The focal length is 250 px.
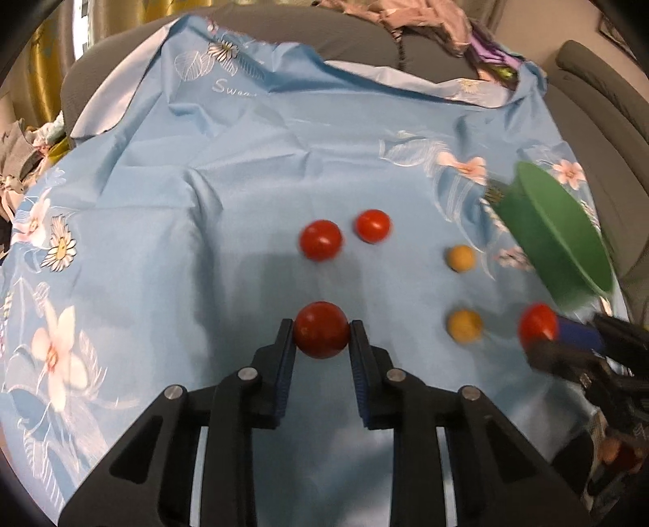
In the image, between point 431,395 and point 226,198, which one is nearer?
point 431,395

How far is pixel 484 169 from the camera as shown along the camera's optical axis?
0.878ft

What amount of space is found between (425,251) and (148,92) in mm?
495

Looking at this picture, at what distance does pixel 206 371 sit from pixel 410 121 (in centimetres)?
44.6

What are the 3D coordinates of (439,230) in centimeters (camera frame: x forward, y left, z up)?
(23.2, -11.6, 3.5)

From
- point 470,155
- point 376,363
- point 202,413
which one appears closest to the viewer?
point 202,413

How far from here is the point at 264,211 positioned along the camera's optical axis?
0.681 feet

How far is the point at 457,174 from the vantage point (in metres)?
0.243

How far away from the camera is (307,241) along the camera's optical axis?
17.6cm

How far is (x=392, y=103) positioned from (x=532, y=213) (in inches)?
14.27

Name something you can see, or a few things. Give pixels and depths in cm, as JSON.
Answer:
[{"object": "round red tomato", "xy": [321, 329], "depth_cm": 10.4}, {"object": "blue floral cloth", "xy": [202, 243], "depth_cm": 15.6}]

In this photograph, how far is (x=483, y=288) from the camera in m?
0.198

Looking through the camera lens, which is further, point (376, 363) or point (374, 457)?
point (374, 457)

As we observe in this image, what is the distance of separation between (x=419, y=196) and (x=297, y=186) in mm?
131

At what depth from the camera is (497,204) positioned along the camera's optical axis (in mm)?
240

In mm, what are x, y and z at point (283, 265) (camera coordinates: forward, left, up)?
(183, 31, -1)

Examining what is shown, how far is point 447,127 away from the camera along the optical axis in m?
0.393

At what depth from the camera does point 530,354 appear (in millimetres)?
85
